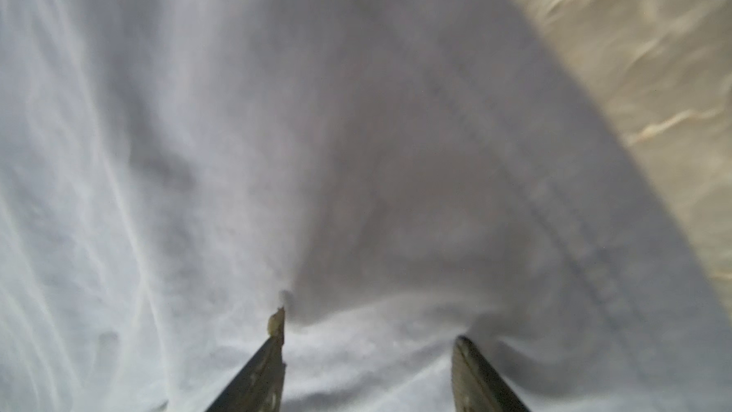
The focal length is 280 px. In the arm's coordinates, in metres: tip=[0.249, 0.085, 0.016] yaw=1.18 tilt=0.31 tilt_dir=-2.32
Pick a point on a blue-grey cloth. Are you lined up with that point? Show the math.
Blue-grey cloth: pixel (305, 127)
Going straight down, the gripper lands at: (376, 328)
Offset right in the image: about -0.021 m
Offset up in the image: about 0.068 m
Image right, in the arm's axes = (cos(yaw), sin(yaw)) = (cos(1.18), sin(1.18)) = (0.381, 0.925)
Image up, in the arm's axes = (-sin(yaw), cos(yaw)) = (-0.925, 0.381)
Move = offset right * image right + offset up * image up = -0.021 * (0.381, 0.925) + 0.068 * (-0.925, 0.381) = (-0.071, 0.006) m
New position = tip + move = (0.249, 0.085) + (-0.071, 0.006) = (0.178, 0.091) m
Length of the move = sqrt((-0.071)^2 + 0.006^2) = 0.071 m
Lined up (within 0.02 m)? 0.071 >= 0.02, so no
